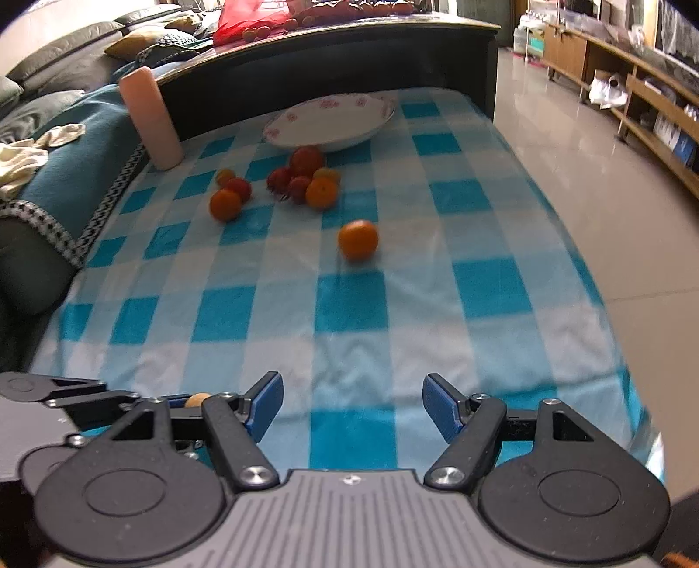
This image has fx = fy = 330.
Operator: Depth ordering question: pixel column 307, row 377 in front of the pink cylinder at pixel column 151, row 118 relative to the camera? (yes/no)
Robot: yes
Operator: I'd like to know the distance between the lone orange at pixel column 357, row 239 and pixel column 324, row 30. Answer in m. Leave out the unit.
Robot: 0.393
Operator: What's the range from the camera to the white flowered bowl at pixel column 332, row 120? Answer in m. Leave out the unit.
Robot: 0.432
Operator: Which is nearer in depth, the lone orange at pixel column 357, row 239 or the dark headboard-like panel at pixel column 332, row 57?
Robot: lone orange
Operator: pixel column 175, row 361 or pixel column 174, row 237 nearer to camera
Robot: pixel column 175, row 361
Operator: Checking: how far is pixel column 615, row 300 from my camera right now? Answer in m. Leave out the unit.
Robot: 0.510
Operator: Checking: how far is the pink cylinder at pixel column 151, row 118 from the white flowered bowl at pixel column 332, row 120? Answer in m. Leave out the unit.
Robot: 0.293
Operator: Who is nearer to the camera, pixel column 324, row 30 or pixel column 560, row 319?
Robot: pixel column 560, row 319
